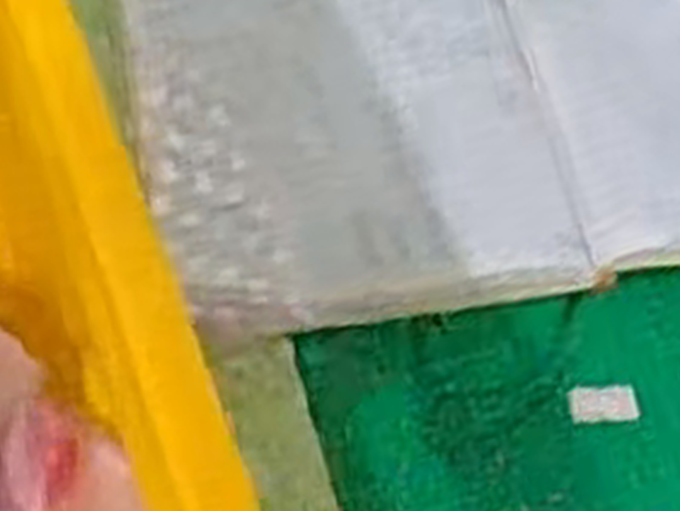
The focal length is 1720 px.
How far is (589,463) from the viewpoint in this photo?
51.7 cm

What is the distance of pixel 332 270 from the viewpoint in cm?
55.0

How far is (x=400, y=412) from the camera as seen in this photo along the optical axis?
20.92 inches

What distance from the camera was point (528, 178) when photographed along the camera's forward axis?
0.579 m

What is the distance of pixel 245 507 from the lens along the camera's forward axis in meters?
0.328

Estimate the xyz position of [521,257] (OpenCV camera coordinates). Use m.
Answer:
(0.059, 0.001, 0.556)

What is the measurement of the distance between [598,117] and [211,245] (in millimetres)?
145

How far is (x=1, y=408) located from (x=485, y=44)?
0.276 m

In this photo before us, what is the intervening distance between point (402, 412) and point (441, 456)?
2.0cm

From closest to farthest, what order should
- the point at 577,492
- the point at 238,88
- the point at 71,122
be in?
the point at 71,122 → the point at 577,492 → the point at 238,88

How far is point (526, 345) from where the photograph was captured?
544 millimetres

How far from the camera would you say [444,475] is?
0.517 meters

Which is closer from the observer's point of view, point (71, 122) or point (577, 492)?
point (71, 122)

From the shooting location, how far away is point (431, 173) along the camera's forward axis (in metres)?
0.583

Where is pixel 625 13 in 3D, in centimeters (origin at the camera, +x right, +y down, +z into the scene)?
(10.5, -8.9, 62.7)

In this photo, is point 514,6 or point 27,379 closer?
point 27,379

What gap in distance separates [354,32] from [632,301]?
14.7 centimetres

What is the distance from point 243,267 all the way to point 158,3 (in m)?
0.126

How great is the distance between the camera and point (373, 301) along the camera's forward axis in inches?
21.51

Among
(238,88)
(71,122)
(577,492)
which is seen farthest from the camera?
(238,88)

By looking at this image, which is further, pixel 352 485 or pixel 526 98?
pixel 526 98

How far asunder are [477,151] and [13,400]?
23.2cm

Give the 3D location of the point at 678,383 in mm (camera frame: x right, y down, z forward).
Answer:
(107, 40, 535)
